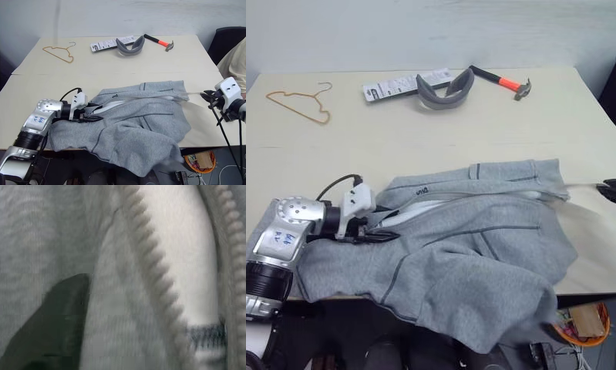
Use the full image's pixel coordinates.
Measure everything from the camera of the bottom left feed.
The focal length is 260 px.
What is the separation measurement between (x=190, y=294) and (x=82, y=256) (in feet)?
0.136

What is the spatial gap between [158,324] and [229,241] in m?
0.035

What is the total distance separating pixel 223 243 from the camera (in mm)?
78

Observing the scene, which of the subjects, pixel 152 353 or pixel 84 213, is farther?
pixel 84 213

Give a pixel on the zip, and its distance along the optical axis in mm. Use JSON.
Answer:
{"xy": [163, 269], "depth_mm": 70}

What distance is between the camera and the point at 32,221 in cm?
9.1

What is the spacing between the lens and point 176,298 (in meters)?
0.070

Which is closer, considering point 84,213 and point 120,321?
point 120,321

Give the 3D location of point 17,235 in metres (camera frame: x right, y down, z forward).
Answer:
(-0.037, -0.015, 0.090)

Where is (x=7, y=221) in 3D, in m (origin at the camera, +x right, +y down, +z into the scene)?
(-0.042, -0.021, 0.092)

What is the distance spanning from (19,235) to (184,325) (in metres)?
0.064

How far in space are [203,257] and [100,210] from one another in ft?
0.123

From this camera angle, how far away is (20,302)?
0.085 meters

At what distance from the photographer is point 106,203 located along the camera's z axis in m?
0.084

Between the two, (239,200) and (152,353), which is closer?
(152,353)

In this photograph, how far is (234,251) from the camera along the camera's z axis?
7.6 cm

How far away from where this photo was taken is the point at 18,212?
0.303 ft

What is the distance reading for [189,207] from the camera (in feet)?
0.271
